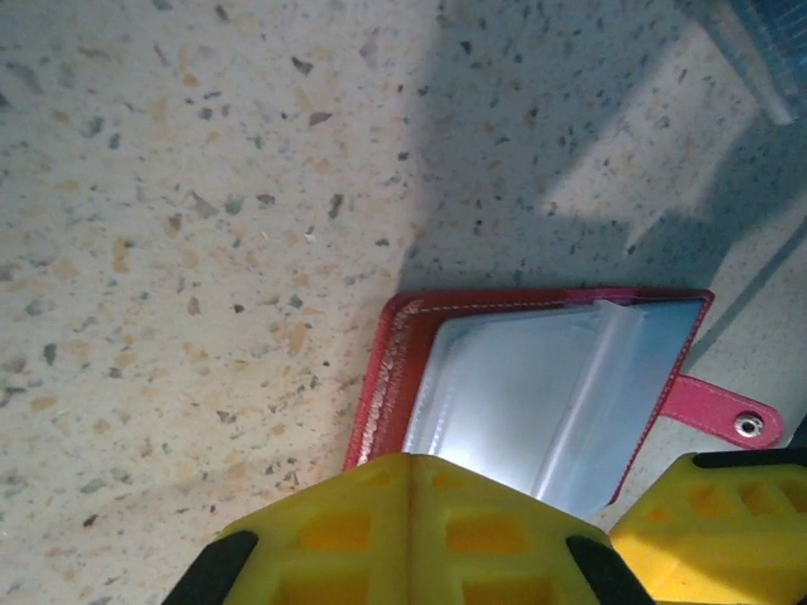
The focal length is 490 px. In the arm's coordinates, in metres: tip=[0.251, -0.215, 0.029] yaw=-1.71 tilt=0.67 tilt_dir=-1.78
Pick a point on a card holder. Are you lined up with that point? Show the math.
Card holder: pixel (505, 378)
Going straight down, the gripper lands at: (373, 443)
Offset right in the picture ≈ 0.036 m
Offset up in the picture ≈ 0.001 m
Picture right, in the arm's axes = (cos(yaw), sin(yaw)) = (cos(-1.71), sin(-1.71)) = (-0.139, -0.990)
Picture up, in the arm's axes = (-sin(yaw), cos(yaw)) = (0.990, -0.139)
Move = offset right * picture right + offset up * picture up = 0.036 * (-0.139, -0.990) + 0.001 * (0.990, -0.139) = (-0.004, -0.036) m
New position = tip + move = (0.251, -0.215) + (-0.004, -0.036) = (0.247, -0.251) m
Length of the move = sqrt((-0.004)^2 + (-0.036)^2) = 0.036 m
Lined up (within 0.02 m)? 0.036 >= 0.02, so no
